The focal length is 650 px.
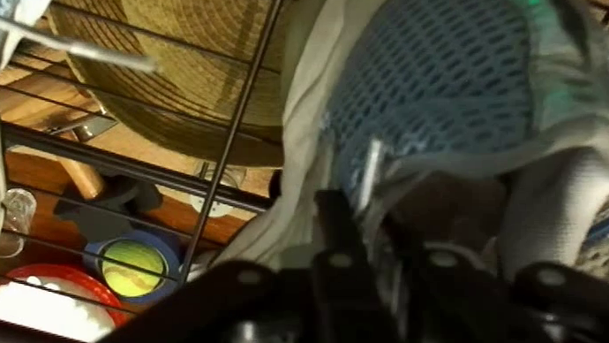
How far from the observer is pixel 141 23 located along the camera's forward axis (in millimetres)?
303

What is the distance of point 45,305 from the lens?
0.65m

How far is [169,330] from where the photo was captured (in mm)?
102

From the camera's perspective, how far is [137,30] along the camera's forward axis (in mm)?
304

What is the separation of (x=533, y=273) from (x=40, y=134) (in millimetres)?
411

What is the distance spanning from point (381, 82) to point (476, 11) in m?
0.03

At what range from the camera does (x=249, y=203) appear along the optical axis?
0.49 meters

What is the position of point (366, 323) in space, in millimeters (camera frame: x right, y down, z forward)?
(9, 23, 101)

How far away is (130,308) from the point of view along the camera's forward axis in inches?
27.56

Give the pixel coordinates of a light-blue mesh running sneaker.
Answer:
(432, 57)

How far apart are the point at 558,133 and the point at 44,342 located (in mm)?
278

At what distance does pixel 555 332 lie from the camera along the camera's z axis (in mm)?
120

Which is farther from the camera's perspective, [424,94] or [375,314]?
[424,94]

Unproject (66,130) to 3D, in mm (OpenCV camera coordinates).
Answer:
(-228, -39, 599)

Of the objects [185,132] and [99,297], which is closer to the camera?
[185,132]

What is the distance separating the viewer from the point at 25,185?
0.64 m

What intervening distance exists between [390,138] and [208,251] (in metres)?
0.56

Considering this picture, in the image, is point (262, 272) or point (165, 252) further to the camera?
point (165, 252)
